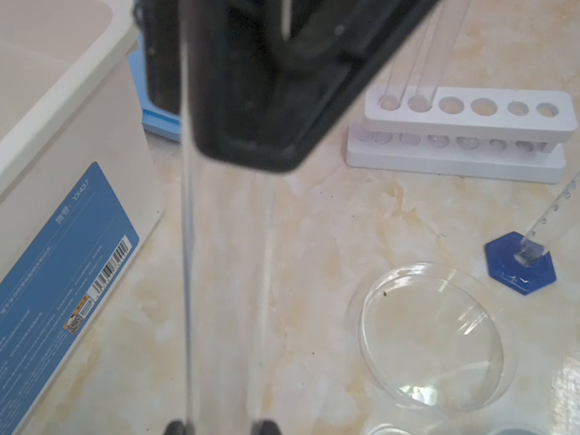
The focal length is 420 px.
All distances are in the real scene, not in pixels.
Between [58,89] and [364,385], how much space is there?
0.245m

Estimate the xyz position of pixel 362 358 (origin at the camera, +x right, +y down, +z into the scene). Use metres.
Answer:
(0.044, 0.088, 0.295)

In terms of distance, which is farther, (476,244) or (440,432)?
(476,244)

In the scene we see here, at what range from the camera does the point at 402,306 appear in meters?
0.313

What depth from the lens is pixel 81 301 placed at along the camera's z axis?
0.273m

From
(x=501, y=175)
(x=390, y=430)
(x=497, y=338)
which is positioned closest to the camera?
(x=390, y=430)

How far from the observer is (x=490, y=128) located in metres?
0.330

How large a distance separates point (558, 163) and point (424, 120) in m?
0.106

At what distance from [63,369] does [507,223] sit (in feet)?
1.131

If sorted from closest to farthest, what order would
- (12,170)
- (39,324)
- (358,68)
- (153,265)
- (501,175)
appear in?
(358,68) < (12,170) < (39,324) < (153,265) < (501,175)

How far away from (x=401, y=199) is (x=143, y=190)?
20.4 centimetres

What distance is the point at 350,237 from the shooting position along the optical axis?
0.340 metres

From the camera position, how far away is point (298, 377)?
0.288m

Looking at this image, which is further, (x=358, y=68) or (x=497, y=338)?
(x=497, y=338)

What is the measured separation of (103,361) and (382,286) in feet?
0.688

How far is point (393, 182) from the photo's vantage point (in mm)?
366

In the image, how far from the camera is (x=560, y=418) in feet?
0.920

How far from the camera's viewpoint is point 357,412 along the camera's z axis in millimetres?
279

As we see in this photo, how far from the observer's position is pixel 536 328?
307mm

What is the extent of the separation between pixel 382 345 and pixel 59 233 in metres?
0.219

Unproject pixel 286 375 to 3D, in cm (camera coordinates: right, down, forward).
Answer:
(-0.5, 9.9, 28.9)

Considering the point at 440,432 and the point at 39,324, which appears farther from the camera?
the point at 440,432

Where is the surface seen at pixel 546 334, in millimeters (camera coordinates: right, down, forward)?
(160, 70, 305)
